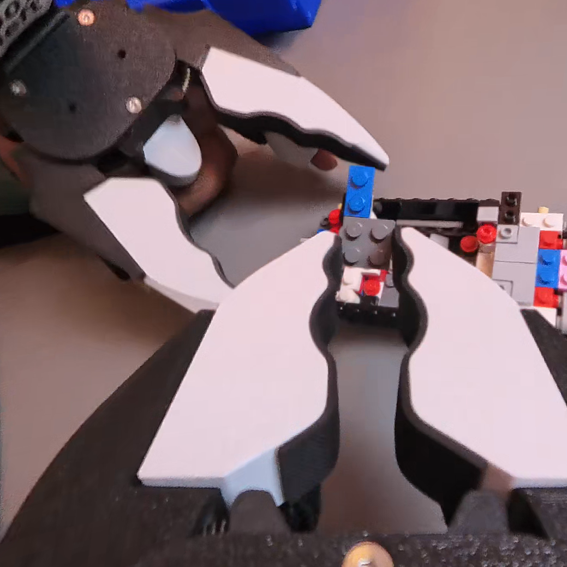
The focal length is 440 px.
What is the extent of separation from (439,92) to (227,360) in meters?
0.217

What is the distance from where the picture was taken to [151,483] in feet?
0.226

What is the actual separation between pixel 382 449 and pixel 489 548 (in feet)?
0.443

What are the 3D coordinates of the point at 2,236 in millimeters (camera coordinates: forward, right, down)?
(368, -197, -37)

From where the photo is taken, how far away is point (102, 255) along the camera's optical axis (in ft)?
0.627

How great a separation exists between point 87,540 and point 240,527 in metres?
0.019

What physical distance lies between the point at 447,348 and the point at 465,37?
24.0 centimetres

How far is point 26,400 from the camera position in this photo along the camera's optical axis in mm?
296

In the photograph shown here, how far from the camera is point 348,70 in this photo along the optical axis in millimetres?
277

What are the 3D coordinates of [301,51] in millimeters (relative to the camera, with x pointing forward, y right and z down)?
(308, 16, -167)

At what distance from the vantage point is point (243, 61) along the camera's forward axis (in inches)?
7.77

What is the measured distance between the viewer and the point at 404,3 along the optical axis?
10.91 inches

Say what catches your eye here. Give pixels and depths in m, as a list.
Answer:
- blue plate [359,191]: 0.136 m

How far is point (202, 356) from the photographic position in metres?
0.088

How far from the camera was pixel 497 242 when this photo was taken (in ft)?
0.526
